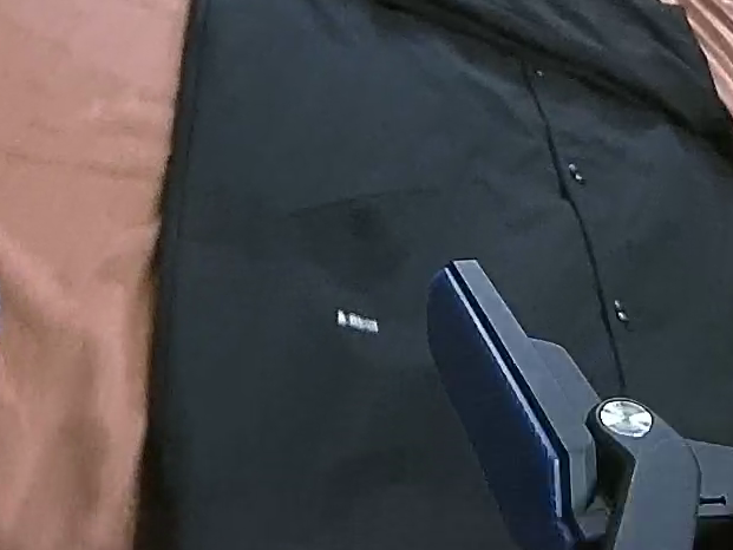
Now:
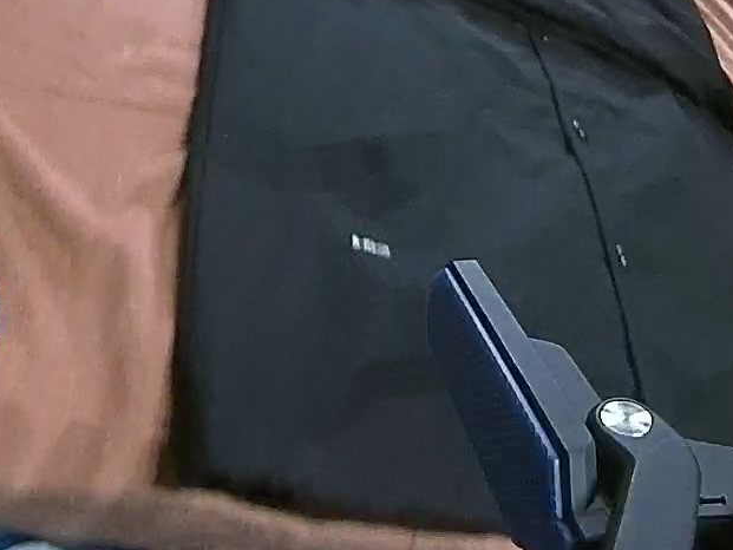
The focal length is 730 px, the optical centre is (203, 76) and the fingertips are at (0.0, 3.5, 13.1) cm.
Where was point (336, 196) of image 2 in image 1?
[320, 265]
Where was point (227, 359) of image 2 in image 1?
[202, 455]
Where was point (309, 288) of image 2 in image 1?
[290, 374]
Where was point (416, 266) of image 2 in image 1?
[405, 337]
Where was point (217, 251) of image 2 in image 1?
[192, 335]
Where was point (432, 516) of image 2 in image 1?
out of view
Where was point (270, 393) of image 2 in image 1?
[248, 491]
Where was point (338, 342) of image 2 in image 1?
[320, 435]
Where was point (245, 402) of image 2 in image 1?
[221, 501]
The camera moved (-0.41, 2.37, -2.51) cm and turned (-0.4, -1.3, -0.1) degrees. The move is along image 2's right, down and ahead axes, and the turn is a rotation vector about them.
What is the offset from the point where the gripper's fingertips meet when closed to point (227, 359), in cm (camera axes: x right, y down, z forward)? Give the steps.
Same point in image 1: (202, 455)
Lens distortion: too large to triangulate
Depth ≈ 23.8 cm
Right of the camera ≈ 0.8 cm
Down from the camera ≈ 9.7 cm
Offset = (right, down, depth) - fingertips = (0.8, 9.7, 23.8) - (0.0, 3.5, 13.1) = (0.8, 6.2, 10.7) cm
If I closed now, would that point be between the fingertips? no
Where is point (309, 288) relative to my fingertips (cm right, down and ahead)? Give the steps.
Same point in image 1: (290, 374)
Lens distortion: too large to triangulate
Depth ≈ 27.7 cm
Right of the camera ≈ 4.2 cm
Down from the camera ≈ 8.4 cm
Offset = (right, down, depth) - fingertips = (4.2, 8.4, 27.7) - (0.0, 3.5, 13.1) = (4.2, 4.9, 14.6) cm
If I closed now, would that point be between the fingertips? no
